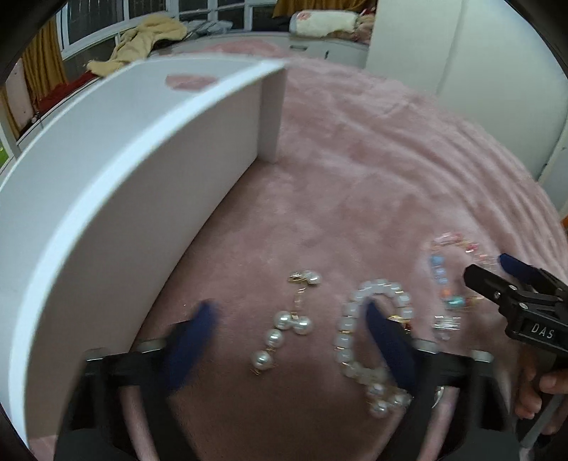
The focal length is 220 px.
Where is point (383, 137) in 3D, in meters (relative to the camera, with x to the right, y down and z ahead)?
(0.125, -0.138, 0.236)

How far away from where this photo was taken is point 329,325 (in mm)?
124

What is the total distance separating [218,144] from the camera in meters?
0.119

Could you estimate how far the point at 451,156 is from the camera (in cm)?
22.6

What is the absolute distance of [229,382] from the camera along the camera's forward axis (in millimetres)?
104

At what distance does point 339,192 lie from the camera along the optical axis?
17.7 centimetres

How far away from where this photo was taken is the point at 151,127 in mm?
67

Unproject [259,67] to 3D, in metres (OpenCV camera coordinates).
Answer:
(-0.017, -0.114, 0.105)

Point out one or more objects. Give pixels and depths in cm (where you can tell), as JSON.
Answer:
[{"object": "clear white bead bracelet", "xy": [369, 333]}, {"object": "pink plush blanket", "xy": [355, 170], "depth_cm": 19.4}, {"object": "white box", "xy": [107, 199], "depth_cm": 5.3}, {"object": "yellow cloth", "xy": [142, 43]}]

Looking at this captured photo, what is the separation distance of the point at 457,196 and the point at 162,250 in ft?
0.934

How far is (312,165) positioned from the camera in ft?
0.638

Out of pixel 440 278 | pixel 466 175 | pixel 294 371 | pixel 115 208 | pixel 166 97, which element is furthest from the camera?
pixel 466 175

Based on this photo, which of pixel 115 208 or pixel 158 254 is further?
pixel 158 254

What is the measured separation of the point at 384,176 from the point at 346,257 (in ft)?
0.343

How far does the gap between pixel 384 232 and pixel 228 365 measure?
0.143 meters

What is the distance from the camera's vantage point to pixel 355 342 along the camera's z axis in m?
0.118

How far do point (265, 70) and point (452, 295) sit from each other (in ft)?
0.678

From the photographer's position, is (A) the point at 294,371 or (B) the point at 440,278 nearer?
(A) the point at 294,371
